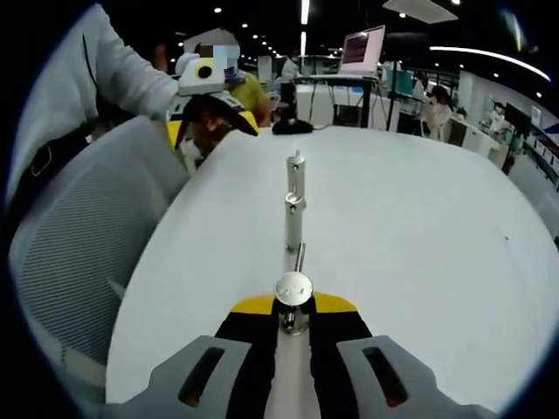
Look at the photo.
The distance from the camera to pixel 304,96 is 1.63m.
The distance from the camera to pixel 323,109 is 1.66m.
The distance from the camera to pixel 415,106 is 1.51m.
